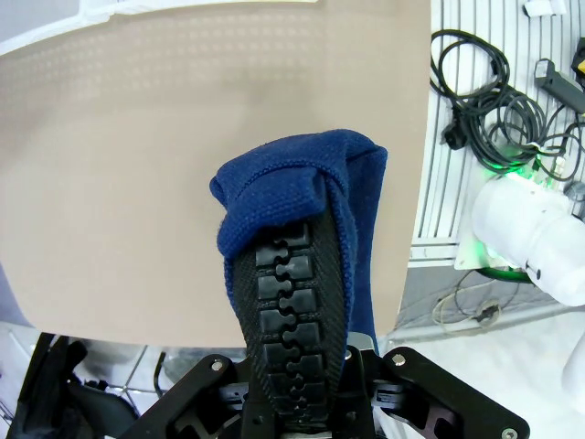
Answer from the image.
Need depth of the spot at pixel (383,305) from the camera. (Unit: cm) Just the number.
42.4
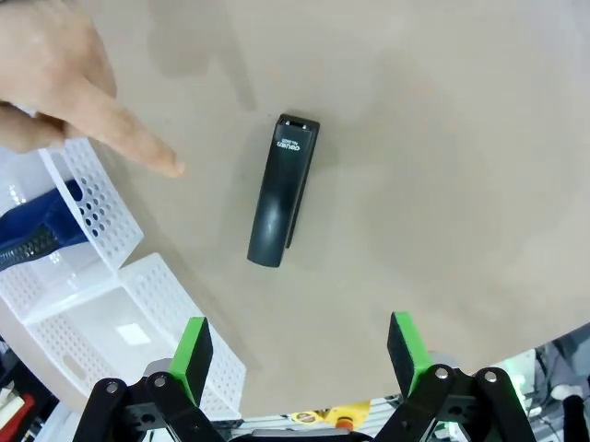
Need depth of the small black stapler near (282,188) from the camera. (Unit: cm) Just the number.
24.0
